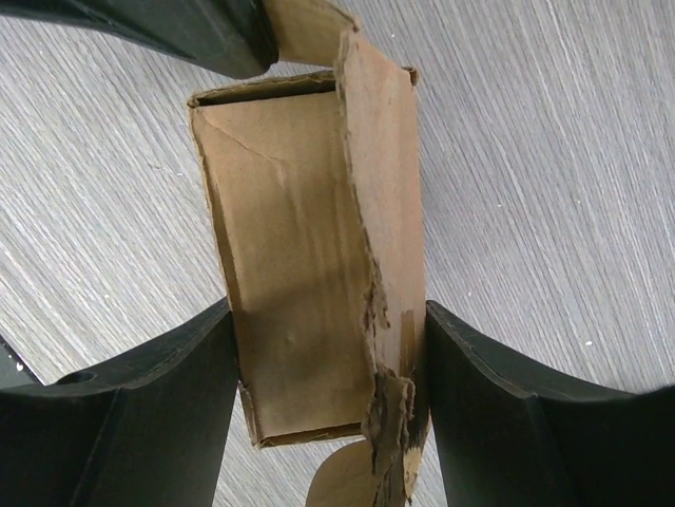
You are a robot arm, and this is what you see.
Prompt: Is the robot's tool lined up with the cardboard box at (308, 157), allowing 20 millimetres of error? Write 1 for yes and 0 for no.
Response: 0

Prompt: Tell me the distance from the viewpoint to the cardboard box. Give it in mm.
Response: ~111 millimetres.

